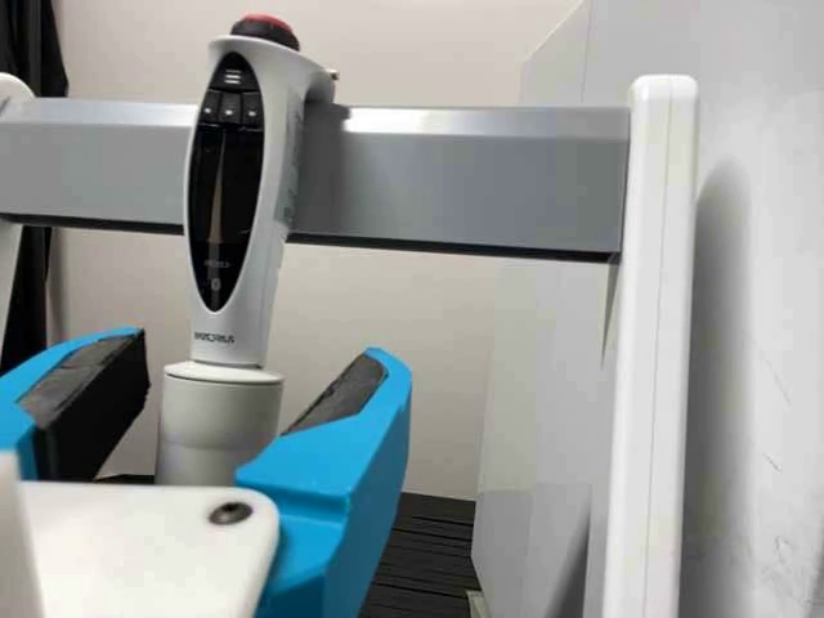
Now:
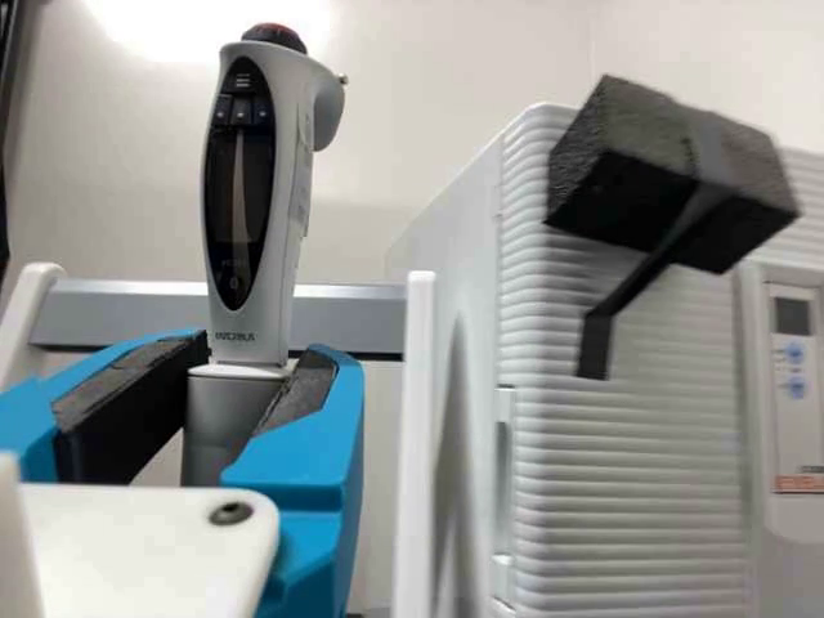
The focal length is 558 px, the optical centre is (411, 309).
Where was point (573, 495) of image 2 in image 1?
out of view
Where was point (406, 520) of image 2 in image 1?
[629, 598]
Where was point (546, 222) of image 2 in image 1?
out of view
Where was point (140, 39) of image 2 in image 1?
out of view
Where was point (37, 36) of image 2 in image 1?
out of view
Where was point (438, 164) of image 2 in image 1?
out of view
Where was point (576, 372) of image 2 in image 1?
out of view
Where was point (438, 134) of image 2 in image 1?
out of view
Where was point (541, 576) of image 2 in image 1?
out of view
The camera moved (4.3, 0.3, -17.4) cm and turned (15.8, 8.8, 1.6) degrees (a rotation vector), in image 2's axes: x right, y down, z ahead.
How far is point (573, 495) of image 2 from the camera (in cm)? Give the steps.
Match in image 1: out of view, so can't triangulate
Estimated depth: about 28.3 cm
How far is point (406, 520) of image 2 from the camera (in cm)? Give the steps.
Match in image 1: (629, 598)
Lens distortion: small
With the camera's turn undone = (629, 598) rotated by (-15.8, -8.8, -1.6) degrees = (580, 801)
Parallax in y = 801 - 520 = 281 px
Pixels from centre = 801 - 309 = 492 px
Depth = (focal length * move down - pixels from centre * move ahead) / parallax = (558 * 0.3 - 492 * (-17.4)) / 281 = (167.4 - (-8560.8)) / 281 = 8728.2 / 281 = 31.1 cm
